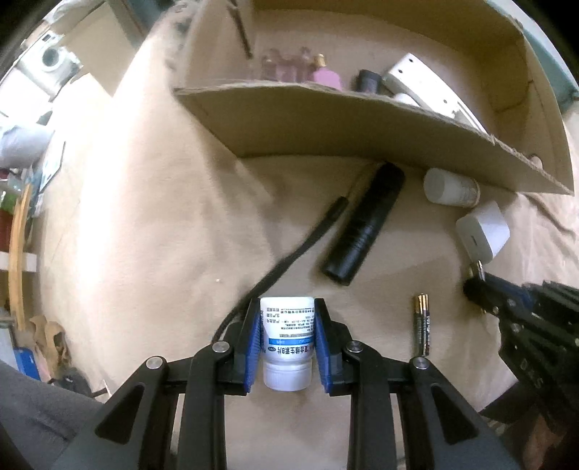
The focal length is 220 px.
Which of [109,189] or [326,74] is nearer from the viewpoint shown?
[326,74]

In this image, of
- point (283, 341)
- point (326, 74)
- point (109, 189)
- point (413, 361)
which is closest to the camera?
point (413, 361)

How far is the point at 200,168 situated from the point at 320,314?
11.5 centimetres

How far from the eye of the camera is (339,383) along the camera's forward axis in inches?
2.44

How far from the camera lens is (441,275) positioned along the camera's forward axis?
0.401 ft

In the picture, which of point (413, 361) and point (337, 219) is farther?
point (337, 219)

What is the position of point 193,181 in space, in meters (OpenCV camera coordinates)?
(-0.061, -0.042, 0.131)

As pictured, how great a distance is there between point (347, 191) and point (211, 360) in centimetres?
11.5

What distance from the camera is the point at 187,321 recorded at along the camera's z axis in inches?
4.70

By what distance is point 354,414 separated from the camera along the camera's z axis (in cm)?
4.9

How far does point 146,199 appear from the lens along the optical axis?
0.131 m

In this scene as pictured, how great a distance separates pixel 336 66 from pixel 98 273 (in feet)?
0.793

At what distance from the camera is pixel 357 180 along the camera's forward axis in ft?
0.424

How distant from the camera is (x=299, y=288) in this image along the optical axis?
12.2cm

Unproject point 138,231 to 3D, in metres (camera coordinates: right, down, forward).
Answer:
(-0.101, -0.010, 0.128)

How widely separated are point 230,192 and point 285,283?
0.064m

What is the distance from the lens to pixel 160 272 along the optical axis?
4.87 inches

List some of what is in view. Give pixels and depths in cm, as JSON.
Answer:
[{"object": "small white pill bottle", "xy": [287, 341], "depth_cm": 9.2}]
